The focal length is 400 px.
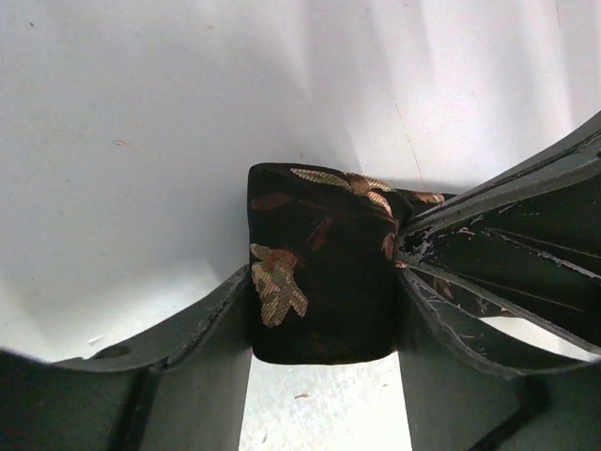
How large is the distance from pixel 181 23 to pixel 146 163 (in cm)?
5.2

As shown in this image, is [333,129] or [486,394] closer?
[486,394]

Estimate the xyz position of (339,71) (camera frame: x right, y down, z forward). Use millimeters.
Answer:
(18, -71, 186)

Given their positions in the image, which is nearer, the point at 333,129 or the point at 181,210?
the point at 181,210

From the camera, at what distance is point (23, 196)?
4.90 inches

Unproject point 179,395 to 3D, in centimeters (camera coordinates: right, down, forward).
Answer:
(-2.1, 2.9, 7.1)

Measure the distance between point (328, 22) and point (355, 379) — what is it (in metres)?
0.17

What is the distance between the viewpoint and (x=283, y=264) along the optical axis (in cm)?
11.8

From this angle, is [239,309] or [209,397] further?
[239,309]

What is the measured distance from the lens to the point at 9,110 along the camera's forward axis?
122mm

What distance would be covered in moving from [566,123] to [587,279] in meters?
0.25

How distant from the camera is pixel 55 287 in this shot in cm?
13.0

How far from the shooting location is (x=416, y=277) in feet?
0.41

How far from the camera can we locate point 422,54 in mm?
216

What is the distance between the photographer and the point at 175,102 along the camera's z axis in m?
0.15

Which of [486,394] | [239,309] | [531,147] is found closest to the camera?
[486,394]

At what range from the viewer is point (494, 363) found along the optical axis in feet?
0.20

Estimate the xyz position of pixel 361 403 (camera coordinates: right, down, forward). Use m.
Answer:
(0.031, 0.090, 0.202)

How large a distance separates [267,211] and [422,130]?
0.440 ft

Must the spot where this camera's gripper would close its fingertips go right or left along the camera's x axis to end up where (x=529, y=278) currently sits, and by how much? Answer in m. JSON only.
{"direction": "right", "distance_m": 0.070}

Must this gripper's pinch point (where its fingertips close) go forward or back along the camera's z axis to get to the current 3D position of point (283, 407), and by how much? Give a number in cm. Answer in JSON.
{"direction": "forward", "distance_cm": 2.8}

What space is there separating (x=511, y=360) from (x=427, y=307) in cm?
3.7

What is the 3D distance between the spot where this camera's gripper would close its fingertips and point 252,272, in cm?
3.6

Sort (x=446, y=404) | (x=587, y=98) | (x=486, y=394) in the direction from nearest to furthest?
(x=486, y=394)
(x=446, y=404)
(x=587, y=98)

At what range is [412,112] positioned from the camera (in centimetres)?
21.3

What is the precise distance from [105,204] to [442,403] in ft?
0.38

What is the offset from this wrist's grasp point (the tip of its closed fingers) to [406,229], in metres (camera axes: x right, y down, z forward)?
(0.031, -0.016, 0.003)
